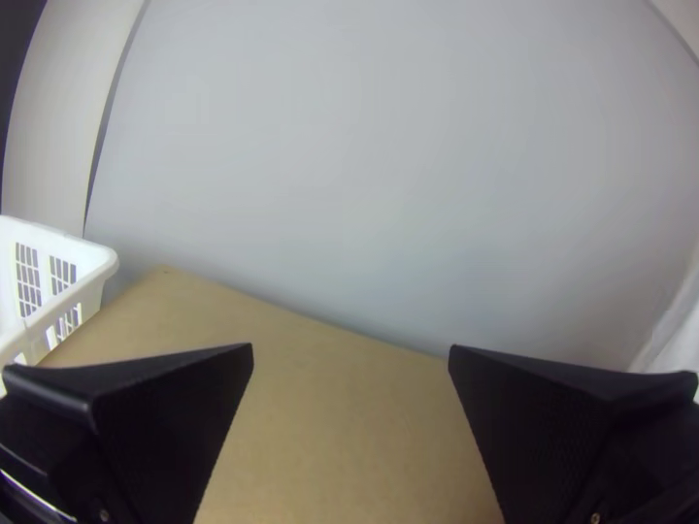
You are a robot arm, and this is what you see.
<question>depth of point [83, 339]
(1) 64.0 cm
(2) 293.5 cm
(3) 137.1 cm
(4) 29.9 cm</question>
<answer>4</answer>
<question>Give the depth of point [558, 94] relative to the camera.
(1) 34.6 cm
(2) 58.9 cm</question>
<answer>2</answer>
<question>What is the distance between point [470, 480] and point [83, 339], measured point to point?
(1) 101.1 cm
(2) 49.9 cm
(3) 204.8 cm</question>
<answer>2</answer>
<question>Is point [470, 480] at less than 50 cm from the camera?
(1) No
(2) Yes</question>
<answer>2</answer>
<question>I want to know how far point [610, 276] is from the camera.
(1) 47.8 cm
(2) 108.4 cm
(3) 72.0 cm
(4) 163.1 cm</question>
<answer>3</answer>
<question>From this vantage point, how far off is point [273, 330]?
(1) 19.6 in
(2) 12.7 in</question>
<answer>1</answer>
